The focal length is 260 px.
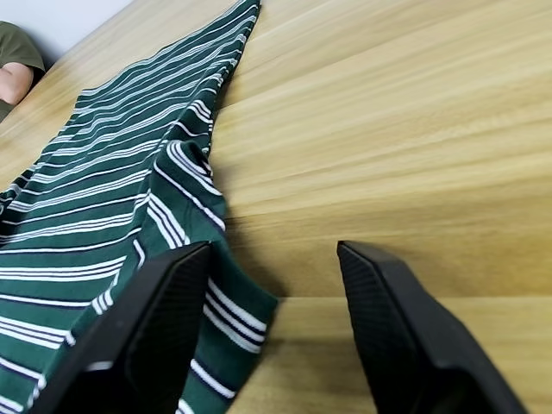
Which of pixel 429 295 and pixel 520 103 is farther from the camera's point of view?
pixel 520 103

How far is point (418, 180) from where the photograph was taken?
0.10 metres

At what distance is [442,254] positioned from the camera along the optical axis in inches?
3.41

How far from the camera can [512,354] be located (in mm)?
70

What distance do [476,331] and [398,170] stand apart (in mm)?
61

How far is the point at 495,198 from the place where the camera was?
0.09 metres

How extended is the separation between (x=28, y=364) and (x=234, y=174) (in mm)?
164

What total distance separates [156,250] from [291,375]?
8.5 centimetres

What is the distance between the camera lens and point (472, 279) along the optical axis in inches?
3.18

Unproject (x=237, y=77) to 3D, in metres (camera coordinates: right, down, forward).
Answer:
(-0.029, -0.111, 0.201)

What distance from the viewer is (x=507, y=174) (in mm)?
87

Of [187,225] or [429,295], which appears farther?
[187,225]

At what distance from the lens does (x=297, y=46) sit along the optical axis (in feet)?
0.60

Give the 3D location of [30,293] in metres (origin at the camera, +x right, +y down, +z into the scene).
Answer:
(-0.168, 0.049, 0.178)

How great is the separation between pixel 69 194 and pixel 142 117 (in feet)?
0.30

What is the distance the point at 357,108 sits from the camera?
0.13 meters

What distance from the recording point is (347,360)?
0.09m

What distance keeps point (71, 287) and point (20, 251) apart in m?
0.10

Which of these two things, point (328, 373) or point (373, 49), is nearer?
point (328, 373)

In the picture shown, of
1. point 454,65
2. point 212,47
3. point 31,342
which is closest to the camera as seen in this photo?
point 454,65

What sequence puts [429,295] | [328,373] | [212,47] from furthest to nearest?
1. [212,47]
2. [328,373]
3. [429,295]

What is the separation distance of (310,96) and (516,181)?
0.11m

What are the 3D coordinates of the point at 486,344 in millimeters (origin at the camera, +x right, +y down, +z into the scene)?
(60, 35, 74)
